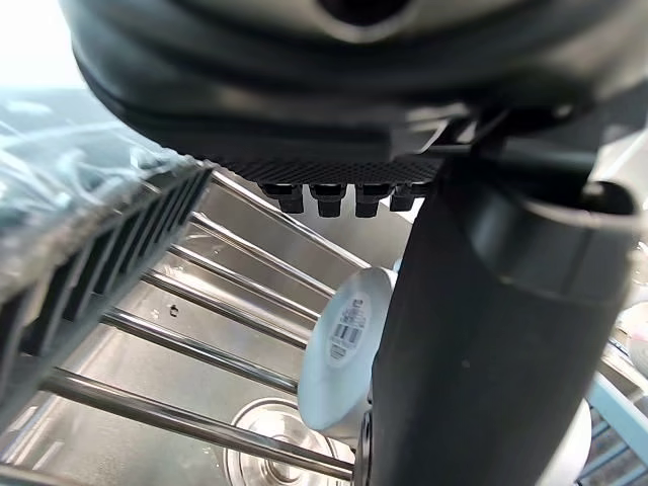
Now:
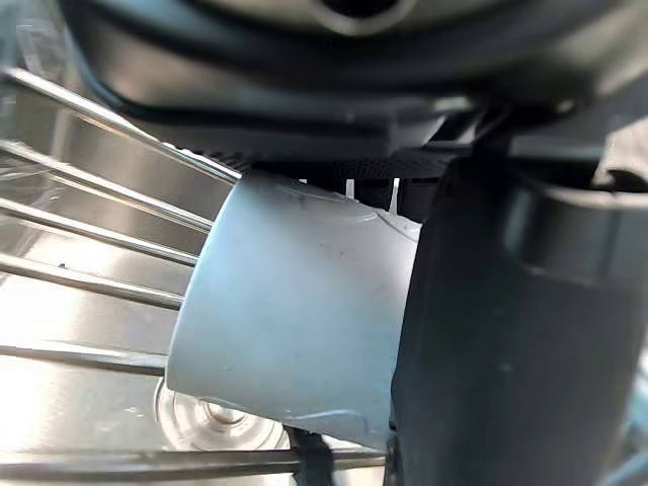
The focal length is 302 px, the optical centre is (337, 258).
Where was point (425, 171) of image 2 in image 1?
on the gripper
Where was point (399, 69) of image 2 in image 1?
on the gripper
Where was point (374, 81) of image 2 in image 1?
on the gripper
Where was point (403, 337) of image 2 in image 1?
on the gripper
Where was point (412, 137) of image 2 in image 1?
on the gripper
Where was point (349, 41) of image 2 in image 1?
on the gripper
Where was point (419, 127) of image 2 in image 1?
on the gripper
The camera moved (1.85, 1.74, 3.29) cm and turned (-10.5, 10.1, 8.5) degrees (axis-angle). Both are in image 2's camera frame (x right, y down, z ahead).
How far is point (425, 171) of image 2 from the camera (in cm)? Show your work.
Match in image 1: it moves with the camera, so can't triangulate
Depth by eye ~ 7.3 cm
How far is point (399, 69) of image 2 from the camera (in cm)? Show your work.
Match in image 1: it moves with the camera, so can't triangulate
Depth by eye ~ 4.3 cm
